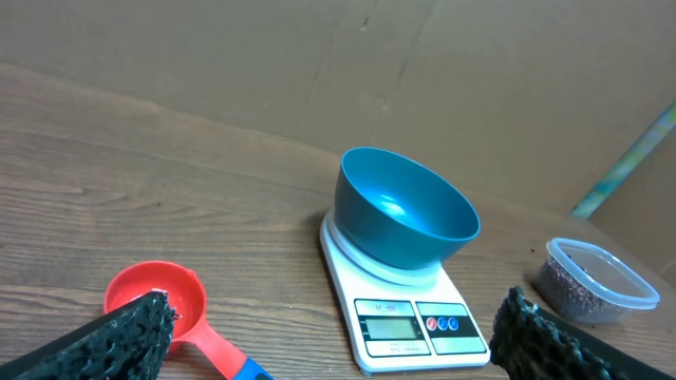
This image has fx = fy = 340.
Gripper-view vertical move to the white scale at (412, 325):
Down
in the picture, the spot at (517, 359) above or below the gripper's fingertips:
Below
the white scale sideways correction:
Right 3in
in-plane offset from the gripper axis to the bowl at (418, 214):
Right 4in, down 6in
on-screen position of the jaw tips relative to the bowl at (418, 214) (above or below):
Below
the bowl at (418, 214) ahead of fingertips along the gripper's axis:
13in
